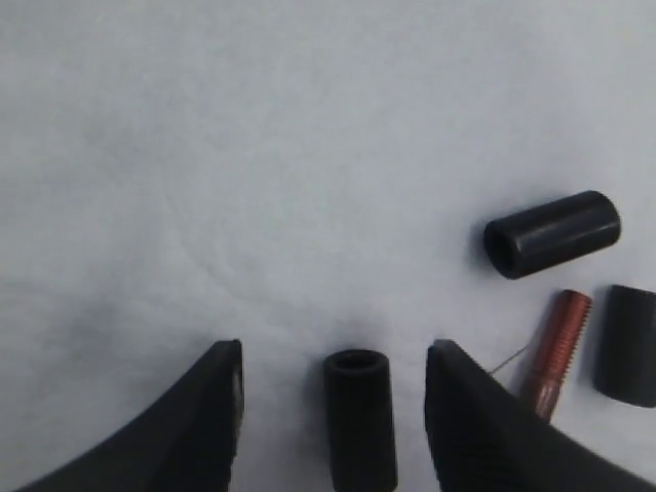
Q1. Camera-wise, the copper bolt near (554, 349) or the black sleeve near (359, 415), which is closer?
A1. the black sleeve

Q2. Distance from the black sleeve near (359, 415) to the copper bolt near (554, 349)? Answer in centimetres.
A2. 6.6 cm

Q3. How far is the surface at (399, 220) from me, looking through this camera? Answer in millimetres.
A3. 147 mm

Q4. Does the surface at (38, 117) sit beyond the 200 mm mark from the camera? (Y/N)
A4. N

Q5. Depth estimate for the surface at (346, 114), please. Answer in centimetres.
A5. 13.9 cm

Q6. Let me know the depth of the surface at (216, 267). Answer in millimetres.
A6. 136 mm

